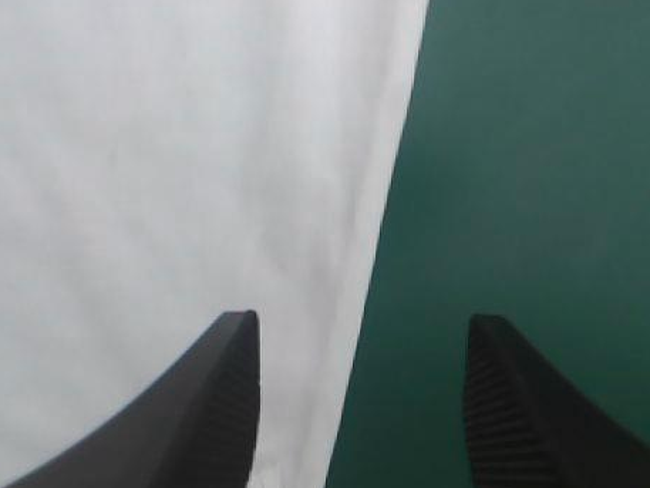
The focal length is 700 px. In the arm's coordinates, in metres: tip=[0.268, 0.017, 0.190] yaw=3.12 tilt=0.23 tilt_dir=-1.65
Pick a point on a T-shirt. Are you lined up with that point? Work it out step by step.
T-shirt: pixel (144, 113)
Going straight down, the gripper lands at: (354, 229)
Gap right in the picture ≈ -0.069 m
Gap up in the picture ≈ 0.038 m
Picture right, in the arm's axes = (cos(yaw), sin(yaw)) = (cos(3.12), sin(3.12)) = (-1.000, 0.022)
Picture up, in the arm's axes = (-sin(yaw), cos(yaw)) = (-0.022, -1.000)
Move = gap right * picture right + gap up * picture up = -0.069 * (-1.000, 0.022) + 0.038 * (-0.022, -1.000) = (0.068, -0.040) m
Target = tip + move = (0.268, 0.017) + (0.068, -0.040) = (0.336, -0.023) m
Length of the move = sqrt(0.068^2 + (-0.040)^2) = 0.079 m
Lined up (within 0.02 m)? 0.079 >= 0.02, so no
